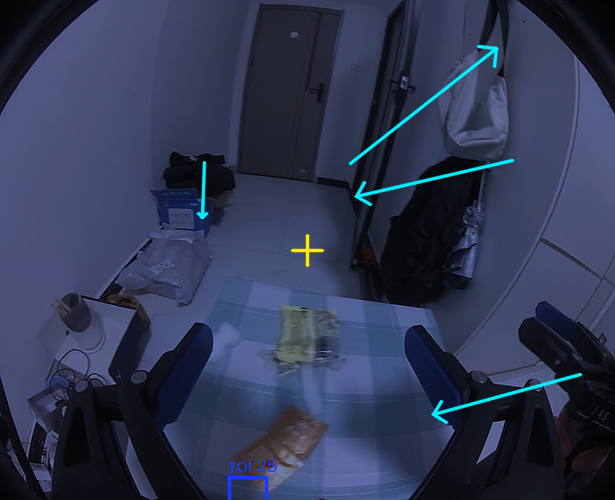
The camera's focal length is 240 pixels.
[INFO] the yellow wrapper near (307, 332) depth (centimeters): 34.8
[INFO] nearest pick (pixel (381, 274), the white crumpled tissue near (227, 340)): white crumpled tissue near (227, 340)
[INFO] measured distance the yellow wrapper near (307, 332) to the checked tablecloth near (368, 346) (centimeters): 11.1
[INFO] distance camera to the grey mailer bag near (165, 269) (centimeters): 83.0
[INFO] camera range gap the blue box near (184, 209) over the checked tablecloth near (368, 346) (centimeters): 75.1
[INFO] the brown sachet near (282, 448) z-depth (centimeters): 22.0
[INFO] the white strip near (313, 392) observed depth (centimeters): 28.6
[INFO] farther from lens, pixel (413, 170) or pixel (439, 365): pixel (413, 170)
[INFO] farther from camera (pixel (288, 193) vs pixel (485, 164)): pixel (288, 193)
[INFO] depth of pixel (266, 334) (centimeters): 36.3
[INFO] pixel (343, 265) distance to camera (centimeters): 127.0
